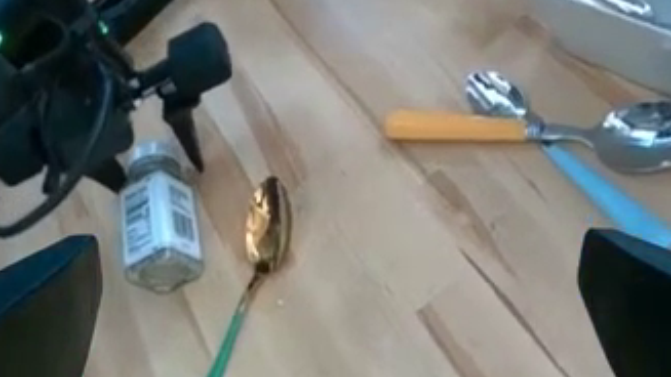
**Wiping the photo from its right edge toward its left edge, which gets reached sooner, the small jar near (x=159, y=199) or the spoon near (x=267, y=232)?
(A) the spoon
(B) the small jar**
(A) the spoon

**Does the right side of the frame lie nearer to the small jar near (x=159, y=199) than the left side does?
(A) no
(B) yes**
(A) no

